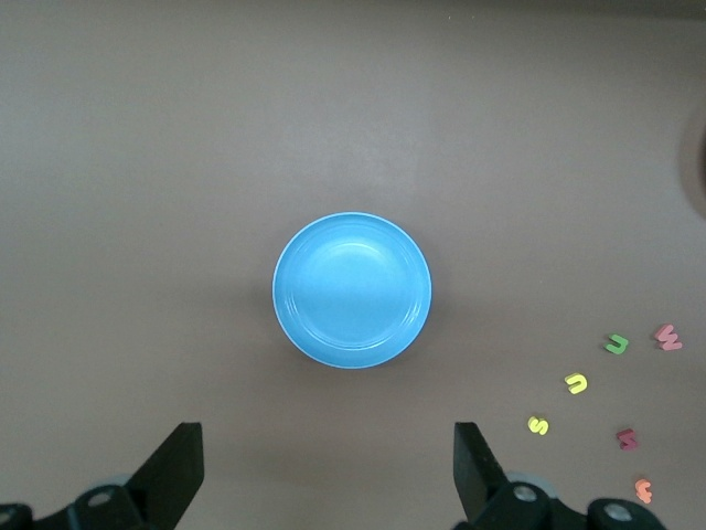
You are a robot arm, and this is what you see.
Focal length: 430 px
Find the distance between the surface at (623,104) and the camera. (Unit: inches) No need to be exact.

21

Give me the depth of the surface at (41,89). (Unit: inches) No need to be exact.

21

What distance separates the surface at (194,336) from the camera? (Unit: inches) No need to be exact.

22

